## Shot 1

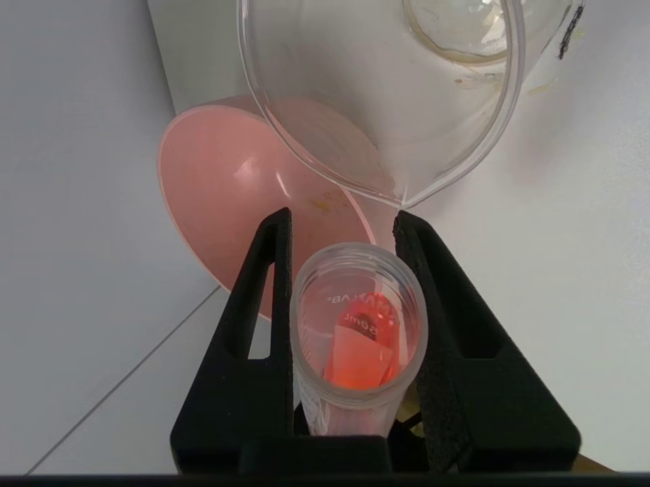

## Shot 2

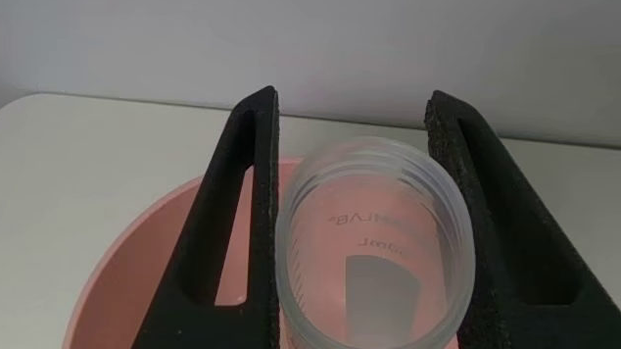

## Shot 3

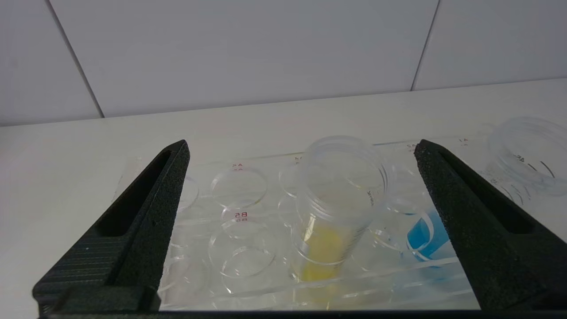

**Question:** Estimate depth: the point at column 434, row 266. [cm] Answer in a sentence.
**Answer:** The depth of the point at column 434, row 266 is 19.7 cm.

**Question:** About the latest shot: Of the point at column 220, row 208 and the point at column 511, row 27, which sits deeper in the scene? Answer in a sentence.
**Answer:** For the point at column 220, row 208 versus the point at column 511, row 27, the deeper object is the point at column 511, row 27.

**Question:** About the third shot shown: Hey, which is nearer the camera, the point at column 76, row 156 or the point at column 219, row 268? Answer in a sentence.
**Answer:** Between the point at column 76, row 156 and the point at column 219, row 268, the lens is nearest to the point at column 219, row 268.

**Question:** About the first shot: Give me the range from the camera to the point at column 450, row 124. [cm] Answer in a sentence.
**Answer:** The camera sees the point at column 450, row 124 at a depth of 22.7 cm.

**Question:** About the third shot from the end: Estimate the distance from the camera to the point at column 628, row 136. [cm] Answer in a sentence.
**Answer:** The picture puts the point at column 628, row 136 at a depth of 19.0 cm.

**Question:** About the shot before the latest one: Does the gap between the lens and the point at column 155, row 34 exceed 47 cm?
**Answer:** No.

